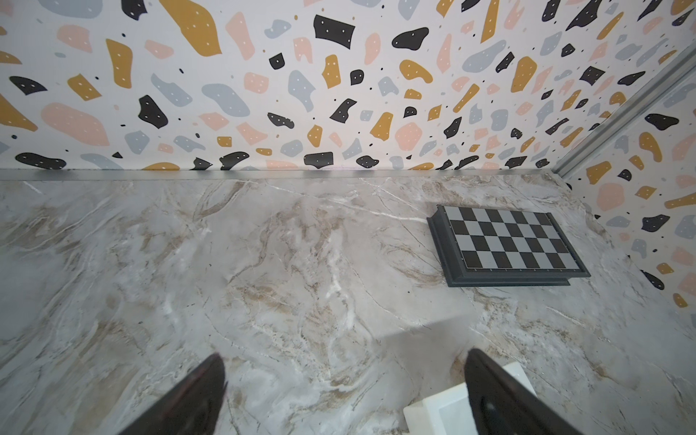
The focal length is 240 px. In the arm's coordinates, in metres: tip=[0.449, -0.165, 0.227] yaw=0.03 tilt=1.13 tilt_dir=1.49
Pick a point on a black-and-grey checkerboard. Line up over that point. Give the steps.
Black-and-grey checkerboard: pixel (504, 239)
Going straight down, the gripper lands at: (300, 399)
Gap right in the picture ≈ 0.309 m
Gap up in the picture ≈ 0.206 m
Picture right, in the arm's axes = (cos(yaw), sin(yaw)) = (cos(0.03), sin(0.03)) = (1.000, 0.030)
Picture up, in the arm's axes = (-sin(yaw), cos(yaw)) = (-0.030, 1.000)
Move = gap right * picture right + gap up * picture up = 0.309 * (1.000, 0.030) + 0.206 * (-0.030, 1.000) = (0.303, 0.215) m
Target = tip + move = (0.449, -0.165) + (0.303, 0.215) = (0.752, 0.050) m
Length of the move = sqrt(0.303^2 + 0.215^2) = 0.372 m
Already lined up (within 0.02 m)? 0.372 >= 0.02, so no
